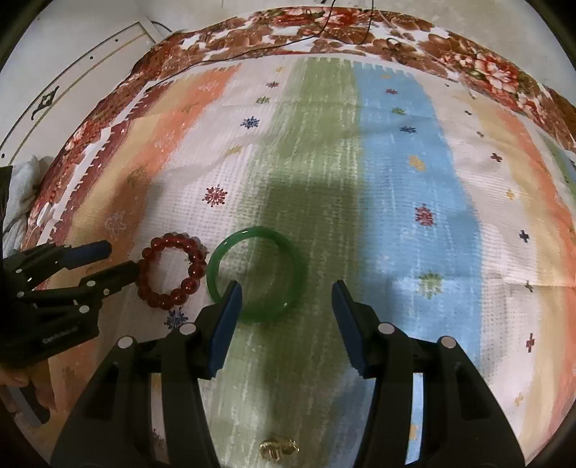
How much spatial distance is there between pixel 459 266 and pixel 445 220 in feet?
0.142

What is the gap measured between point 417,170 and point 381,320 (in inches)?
5.79

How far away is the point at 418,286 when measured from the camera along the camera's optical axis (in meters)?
0.140

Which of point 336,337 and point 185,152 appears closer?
point 336,337

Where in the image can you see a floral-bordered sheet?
(360, 39)

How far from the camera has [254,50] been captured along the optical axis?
0.394 m

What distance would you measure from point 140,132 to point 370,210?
0.377 meters

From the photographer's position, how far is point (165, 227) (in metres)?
0.189

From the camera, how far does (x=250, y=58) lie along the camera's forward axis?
0.367m

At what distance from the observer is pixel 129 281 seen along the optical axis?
13.6cm

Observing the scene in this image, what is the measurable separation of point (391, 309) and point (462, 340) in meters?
0.070

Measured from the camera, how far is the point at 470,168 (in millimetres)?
181

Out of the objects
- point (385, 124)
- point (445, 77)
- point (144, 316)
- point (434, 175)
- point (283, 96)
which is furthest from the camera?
point (445, 77)

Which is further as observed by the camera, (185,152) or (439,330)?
(185,152)

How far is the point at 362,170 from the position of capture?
0.193 meters

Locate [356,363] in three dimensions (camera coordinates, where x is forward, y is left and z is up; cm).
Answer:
(7.2, -2.7, -5.1)

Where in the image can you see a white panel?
[72,72]

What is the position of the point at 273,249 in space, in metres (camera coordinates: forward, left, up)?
(0.170, 0.011, -0.012)

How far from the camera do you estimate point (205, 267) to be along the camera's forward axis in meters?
0.168

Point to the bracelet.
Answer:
(171, 275)
